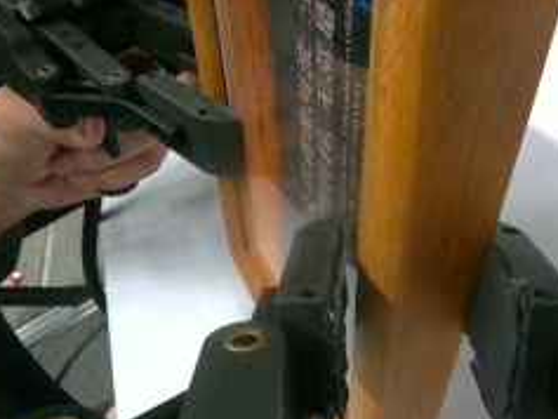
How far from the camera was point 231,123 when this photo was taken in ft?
0.553

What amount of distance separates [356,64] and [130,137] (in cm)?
19.1

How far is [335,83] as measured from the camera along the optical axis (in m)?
0.086

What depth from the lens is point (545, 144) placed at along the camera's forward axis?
0.227 metres

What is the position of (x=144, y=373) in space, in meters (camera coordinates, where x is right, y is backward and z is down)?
(-0.063, -0.251, 0.078)

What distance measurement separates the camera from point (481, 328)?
0.280 feet

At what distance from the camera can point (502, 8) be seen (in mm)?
59

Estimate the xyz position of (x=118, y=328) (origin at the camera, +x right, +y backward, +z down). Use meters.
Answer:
(-0.083, -0.283, 0.063)

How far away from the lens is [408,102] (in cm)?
6.3

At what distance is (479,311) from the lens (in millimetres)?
87

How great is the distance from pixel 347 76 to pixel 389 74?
1.9cm

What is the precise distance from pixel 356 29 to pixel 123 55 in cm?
18.2

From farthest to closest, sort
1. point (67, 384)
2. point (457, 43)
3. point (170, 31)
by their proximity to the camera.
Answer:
point (67, 384), point (170, 31), point (457, 43)

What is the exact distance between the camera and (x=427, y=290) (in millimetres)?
82

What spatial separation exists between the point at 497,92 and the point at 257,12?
0.074m

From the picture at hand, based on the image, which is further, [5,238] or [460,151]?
[5,238]

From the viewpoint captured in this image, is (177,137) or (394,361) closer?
(394,361)

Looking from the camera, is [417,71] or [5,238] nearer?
[417,71]

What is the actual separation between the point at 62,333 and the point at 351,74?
146.1 cm

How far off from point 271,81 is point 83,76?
95 mm

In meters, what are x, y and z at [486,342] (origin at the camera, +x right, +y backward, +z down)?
(0.035, -0.082, 0.023)

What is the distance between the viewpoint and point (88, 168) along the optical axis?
0.873ft

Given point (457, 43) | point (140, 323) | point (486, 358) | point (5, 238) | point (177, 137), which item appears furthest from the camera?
point (5, 238)
